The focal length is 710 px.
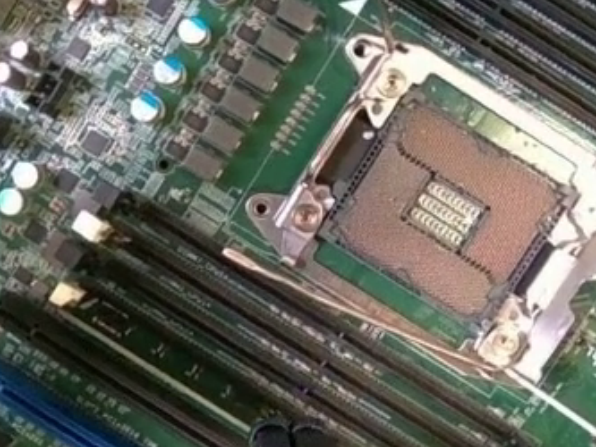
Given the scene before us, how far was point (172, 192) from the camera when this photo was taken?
0.698ft

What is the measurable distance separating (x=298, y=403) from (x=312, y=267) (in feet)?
0.14

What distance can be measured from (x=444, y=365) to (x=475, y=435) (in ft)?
0.08

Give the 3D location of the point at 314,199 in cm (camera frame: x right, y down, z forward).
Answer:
(0.4, -0.7, 20.9)

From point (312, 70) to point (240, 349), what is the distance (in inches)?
3.40

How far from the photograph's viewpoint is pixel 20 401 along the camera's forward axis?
0.20m

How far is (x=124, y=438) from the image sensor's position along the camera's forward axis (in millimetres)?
216

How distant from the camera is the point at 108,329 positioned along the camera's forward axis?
0.662 feet

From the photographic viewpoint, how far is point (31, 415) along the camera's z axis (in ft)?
0.68

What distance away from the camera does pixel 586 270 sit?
0.21 m

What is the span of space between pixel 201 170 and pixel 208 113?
19 mm

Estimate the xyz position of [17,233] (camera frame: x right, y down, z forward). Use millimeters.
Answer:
(-87, 3, 212)

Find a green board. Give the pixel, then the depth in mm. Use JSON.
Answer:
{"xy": [203, 154], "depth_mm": 206}

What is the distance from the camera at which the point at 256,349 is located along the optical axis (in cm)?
21.3

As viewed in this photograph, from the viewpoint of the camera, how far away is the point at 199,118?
21.2cm
